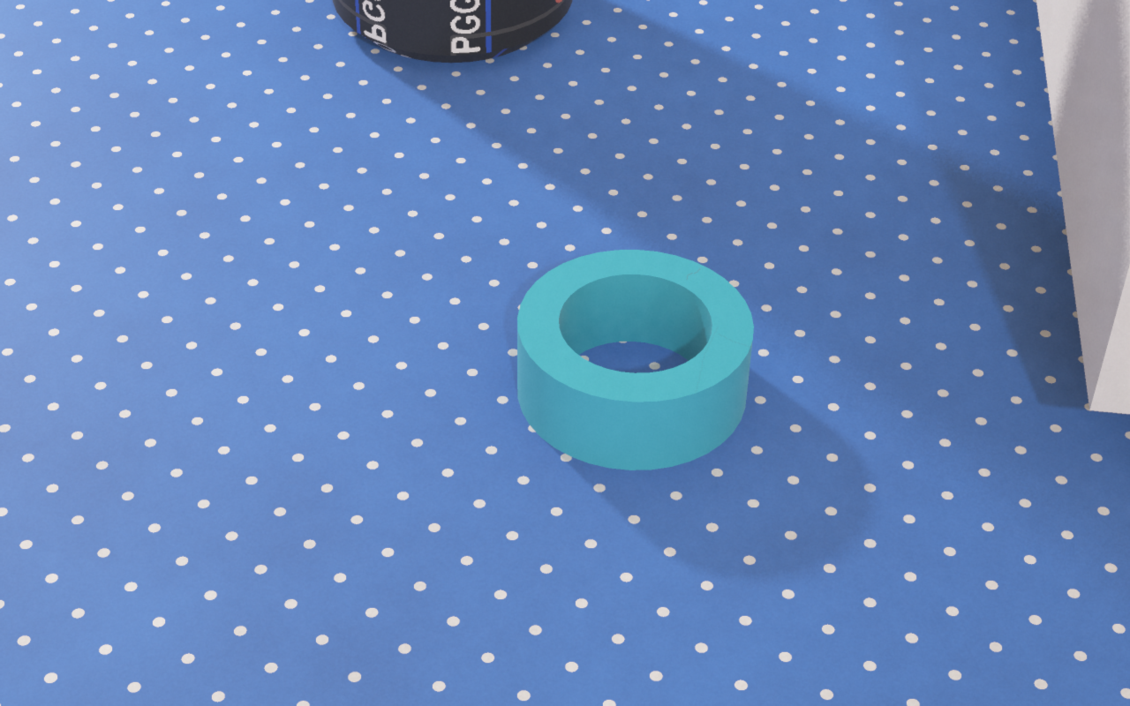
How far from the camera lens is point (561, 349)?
38.1 cm

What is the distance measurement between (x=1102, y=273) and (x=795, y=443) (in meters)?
0.071

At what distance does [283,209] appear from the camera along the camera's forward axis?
0.448 metres

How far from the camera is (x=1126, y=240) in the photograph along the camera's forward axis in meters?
0.351

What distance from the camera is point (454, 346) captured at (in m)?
0.411

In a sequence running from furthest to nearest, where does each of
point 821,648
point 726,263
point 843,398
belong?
point 726,263
point 843,398
point 821,648

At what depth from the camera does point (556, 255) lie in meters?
0.436

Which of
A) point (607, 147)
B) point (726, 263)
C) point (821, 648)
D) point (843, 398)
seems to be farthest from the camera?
point (607, 147)

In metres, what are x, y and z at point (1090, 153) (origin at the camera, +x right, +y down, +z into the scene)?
(0.111, -0.042, 0.394)

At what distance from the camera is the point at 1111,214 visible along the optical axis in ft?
1.204

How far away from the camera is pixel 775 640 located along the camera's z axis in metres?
0.349

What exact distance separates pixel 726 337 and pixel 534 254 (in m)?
0.068

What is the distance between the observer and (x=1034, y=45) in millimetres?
510

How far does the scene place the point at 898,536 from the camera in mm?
370

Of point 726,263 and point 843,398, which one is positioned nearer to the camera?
point 843,398

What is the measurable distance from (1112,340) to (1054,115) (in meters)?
0.103

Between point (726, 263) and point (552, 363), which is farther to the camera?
point (726, 263)

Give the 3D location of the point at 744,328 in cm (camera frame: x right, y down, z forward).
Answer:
(3.7, -0.5, 38.7)

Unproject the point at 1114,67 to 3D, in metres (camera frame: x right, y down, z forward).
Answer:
(0.111, -0.058, 0.377)

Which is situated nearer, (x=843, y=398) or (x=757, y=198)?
(x=843, y=398)

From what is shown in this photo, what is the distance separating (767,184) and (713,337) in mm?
85

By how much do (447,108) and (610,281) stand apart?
10.2 cm

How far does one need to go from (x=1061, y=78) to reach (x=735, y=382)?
123 millimetres
